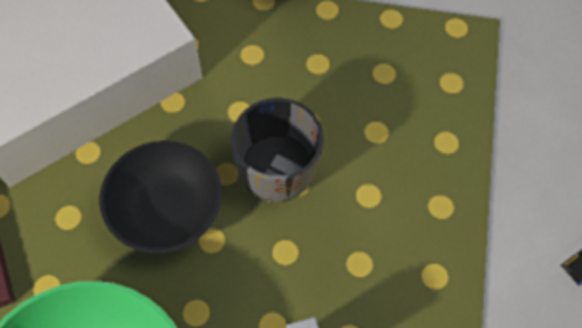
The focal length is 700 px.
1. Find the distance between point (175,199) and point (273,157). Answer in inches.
3 inches.
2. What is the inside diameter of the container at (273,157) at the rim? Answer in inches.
2 inches.
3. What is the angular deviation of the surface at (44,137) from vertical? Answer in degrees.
0 deg.
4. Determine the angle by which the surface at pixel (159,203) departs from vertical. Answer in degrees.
90 deg.
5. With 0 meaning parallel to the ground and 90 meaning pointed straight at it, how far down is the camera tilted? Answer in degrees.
64 deg.
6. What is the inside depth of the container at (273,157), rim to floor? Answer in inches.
2 inches.
